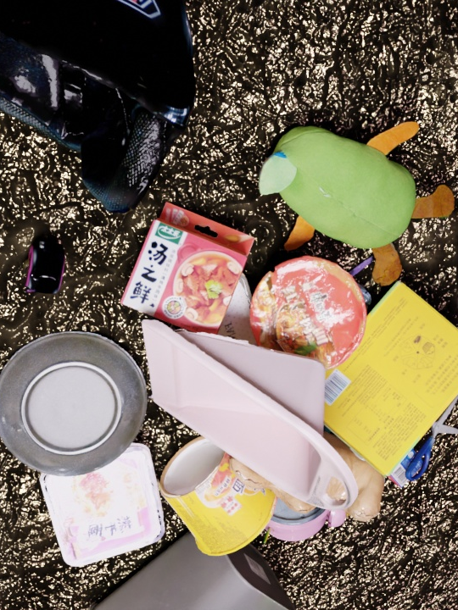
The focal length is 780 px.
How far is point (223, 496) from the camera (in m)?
0.996
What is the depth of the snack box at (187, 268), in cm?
88.1
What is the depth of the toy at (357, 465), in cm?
105.5
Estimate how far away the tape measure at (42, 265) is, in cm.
85.2
